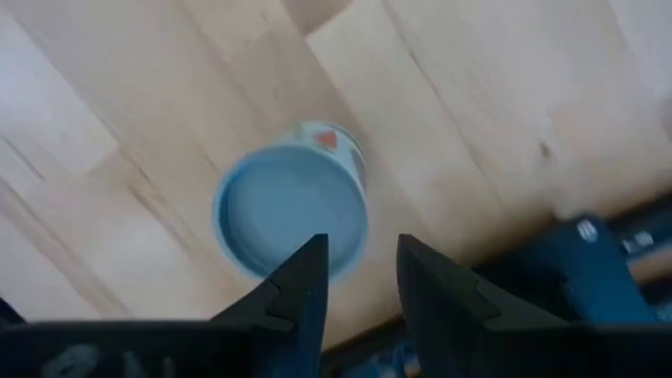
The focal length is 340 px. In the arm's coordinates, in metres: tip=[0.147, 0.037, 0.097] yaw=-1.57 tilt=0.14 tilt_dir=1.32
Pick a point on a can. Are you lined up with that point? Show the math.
Can: at (291, 213)
Where the gripper would land: (370, 212)
Offset right in the image ≈ -0.032 m
Offset up in the image ≈ -0.002 m
Image right, in the arm's axes = (cos(yaw), sin(yaw)) = (cos(-1.57), sin(-1.57)) = (0.001, -1.000)
Image up, in the arm's axes = (-sin(yaw), cos(yaw)) = (1.000, 0.001)
Move = offset right × image right + offset up × image up = -0.032 × (0.001, -1.000) + (-0.002) × (1.000, 0.001) = (-0.002, 0.032) m
Target = tip + move = (0.147, 0.037) + (-0.002, 0.032) = (0.145, 0.069) m
Distance to move = √((-0.002)² + 0.032²) = 0.032 m
Lined up (within 0.02 m)? 0.032 ≥ 0.02, so no
